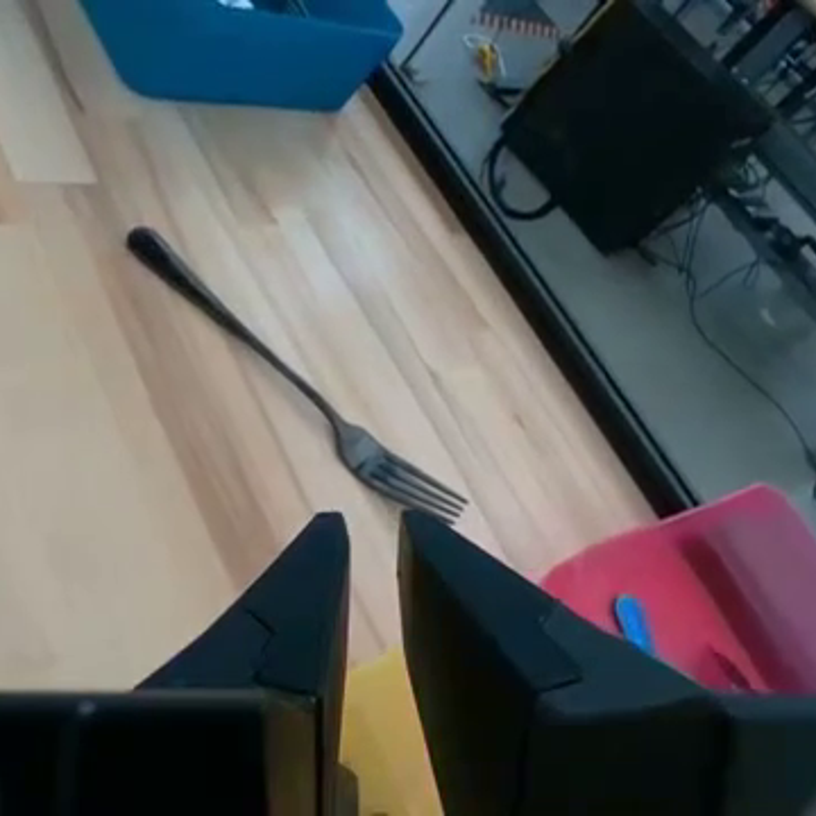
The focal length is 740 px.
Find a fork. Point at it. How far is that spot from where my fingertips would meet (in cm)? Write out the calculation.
Where the fingertips would meet: at (380, 536), depth ≈ 10.9 cm
Fork: at (388, 474), depth ≈ 35.3 cm
Forward = object depth − fingertip depth = 35.3 − 10.9 = 24.4 cm
Right of the fingertips ≈ 2.8 cm
Down from the fingertips ≈ 1.2 cm
Distance = √(forward² + right² + down²) = √(24.4² + 2.8² + 1.2²) = 24.6 cm
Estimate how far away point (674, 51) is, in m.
2.04
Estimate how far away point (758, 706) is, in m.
0.04
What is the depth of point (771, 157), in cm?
226.8
